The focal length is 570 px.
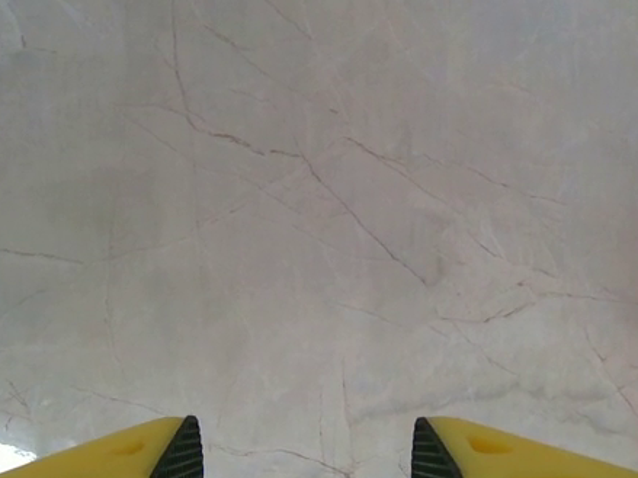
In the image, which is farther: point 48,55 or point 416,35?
point 416,35

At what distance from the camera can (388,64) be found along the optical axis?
0.183 metres

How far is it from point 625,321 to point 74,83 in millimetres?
212

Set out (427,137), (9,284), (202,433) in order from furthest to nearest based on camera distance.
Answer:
(427,137) > (202,433) > (9,284)

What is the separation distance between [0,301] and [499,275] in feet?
0.515

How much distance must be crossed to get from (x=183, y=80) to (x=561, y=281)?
0.492 feet

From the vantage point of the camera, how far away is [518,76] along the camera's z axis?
20.0 centimetres

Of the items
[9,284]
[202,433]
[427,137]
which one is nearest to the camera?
[9,284]

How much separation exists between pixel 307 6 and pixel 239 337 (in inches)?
4.03

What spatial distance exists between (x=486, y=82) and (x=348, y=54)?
0.169ft

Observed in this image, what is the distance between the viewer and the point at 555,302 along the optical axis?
0.211 m

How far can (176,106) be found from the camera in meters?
0.161

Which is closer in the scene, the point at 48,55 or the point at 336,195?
the point at 48,55

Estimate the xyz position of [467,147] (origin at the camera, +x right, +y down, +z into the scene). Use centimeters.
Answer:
(5.0, -3.1, 19.5)

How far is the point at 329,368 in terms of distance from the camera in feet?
0.596

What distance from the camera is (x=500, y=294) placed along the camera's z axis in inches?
7.97

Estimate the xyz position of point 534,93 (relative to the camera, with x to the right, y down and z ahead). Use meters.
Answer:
(0.076, -0.051, 0.203)

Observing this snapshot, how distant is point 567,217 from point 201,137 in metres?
0.135

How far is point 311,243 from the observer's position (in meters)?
0.177

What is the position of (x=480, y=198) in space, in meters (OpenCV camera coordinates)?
(0.055, -0.014, 0.197)

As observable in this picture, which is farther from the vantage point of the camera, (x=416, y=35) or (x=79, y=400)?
(x=416, y=35)

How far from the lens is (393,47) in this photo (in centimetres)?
18.3

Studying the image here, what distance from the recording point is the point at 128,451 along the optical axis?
0.254ft
